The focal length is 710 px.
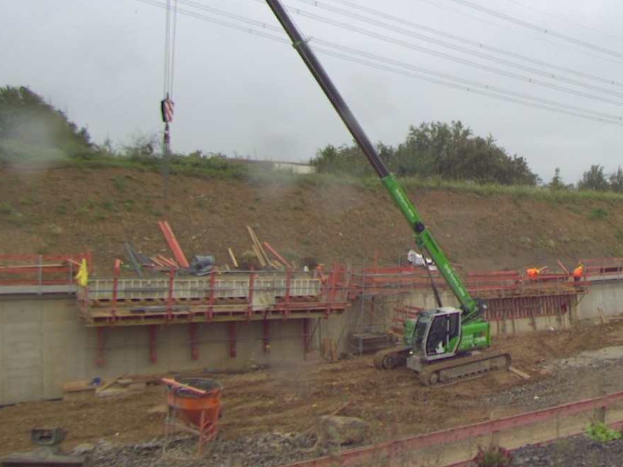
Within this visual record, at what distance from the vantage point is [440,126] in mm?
72308

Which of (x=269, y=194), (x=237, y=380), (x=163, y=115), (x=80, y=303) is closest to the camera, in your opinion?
(x=163, y=115)

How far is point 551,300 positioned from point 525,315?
254 cm

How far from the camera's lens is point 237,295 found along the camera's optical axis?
3288cm

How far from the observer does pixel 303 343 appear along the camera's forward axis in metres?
34.9

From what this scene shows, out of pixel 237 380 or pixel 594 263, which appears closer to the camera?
pixel 237 380

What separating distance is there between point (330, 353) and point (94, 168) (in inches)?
660

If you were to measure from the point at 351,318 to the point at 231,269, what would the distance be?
6.45 m

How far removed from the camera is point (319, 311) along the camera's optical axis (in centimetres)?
3297

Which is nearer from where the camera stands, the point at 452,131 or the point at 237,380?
the point at 237,380

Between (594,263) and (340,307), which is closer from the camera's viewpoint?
(340,307)

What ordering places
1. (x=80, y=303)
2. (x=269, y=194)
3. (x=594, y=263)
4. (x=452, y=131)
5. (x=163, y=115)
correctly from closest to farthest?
(x=163, y=115) < (x=80, y=303) < (x=269, y=194) < (x=594, y=263) < (x=452, y=131)

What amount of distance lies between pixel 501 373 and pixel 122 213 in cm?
2082

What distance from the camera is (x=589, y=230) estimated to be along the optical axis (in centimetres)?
5408

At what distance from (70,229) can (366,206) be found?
1817 cm

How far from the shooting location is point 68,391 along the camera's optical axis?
2935 centimetres

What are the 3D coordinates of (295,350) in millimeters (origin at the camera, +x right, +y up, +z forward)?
(-671, -5432, 34623)

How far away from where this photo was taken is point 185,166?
44.2 m

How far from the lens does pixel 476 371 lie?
28.0 meters

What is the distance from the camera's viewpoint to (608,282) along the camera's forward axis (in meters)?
46.7

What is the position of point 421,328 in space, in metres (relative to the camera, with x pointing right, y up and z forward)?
(4.40, -3.66, 27.99)

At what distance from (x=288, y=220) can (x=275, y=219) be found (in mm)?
814

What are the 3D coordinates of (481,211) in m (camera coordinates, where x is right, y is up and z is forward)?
(12.48, 1.63, 50.92)
